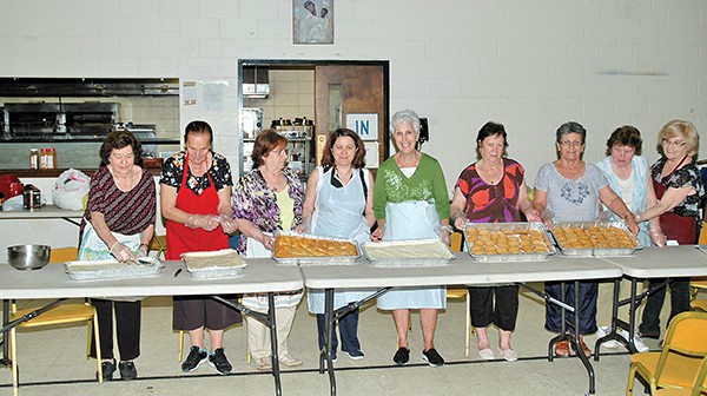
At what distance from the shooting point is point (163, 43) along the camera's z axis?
6840 mm

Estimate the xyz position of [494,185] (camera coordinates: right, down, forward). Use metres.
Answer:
(0.83, -0.07, 4.24)

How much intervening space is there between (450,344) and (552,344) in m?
0.75

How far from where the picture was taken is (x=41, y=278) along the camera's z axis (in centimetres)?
334

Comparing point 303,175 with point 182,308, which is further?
point 303,175

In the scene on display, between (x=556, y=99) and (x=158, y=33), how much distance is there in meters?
3.99

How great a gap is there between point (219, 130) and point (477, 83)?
2605 millimetres

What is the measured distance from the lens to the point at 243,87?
770 centimetres

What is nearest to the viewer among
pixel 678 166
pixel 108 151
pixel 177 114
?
pixel 108 151

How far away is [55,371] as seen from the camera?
14.0 ft

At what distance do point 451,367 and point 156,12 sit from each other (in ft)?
14.7

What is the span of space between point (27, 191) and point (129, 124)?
5.44ft

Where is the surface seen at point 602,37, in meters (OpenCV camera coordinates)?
(2.54, -1.64, 7.35)

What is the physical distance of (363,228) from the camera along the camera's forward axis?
428 cm

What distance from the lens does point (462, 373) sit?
4176 mm

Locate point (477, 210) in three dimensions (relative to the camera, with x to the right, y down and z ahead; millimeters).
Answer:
(735, 73, 4258)

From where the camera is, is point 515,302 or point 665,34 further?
point 665,34

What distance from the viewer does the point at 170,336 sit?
5.07 metres

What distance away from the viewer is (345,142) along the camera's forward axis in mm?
4152

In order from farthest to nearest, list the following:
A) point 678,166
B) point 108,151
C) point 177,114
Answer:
point 177,114
point 678,166
point 108,151

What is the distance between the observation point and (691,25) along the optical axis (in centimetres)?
750

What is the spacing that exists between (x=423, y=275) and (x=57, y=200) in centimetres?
432
